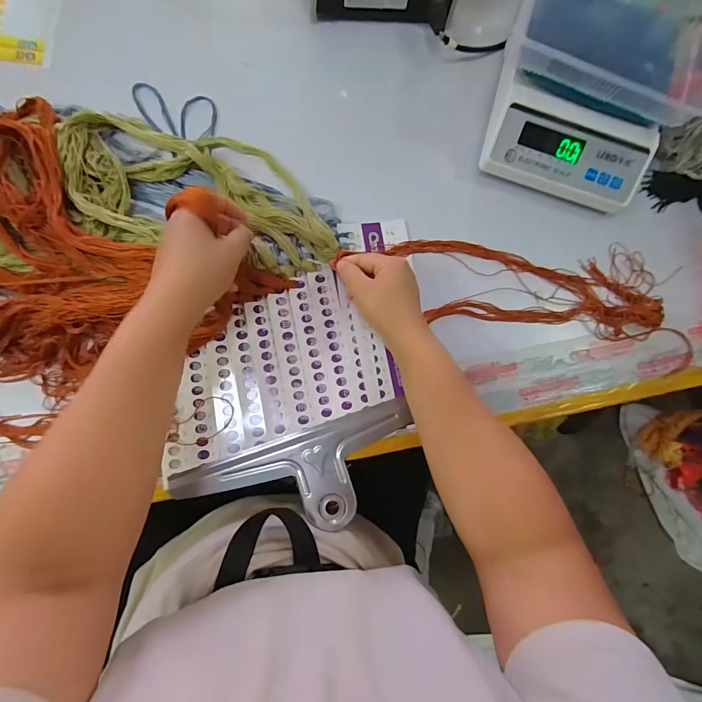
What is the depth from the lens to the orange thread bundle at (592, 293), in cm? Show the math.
Edges: (384, 254), (652, 275)
True size parallel to the image plane: about 31.9 cm
Size in the image = sqrt((652 - 384)^2 + (275 - 254)^2) = 269 px
Focal length: about 370 px
Depth = focal length * true size / size in the image = 370 * 31.9 / 269 = 43.9 cm
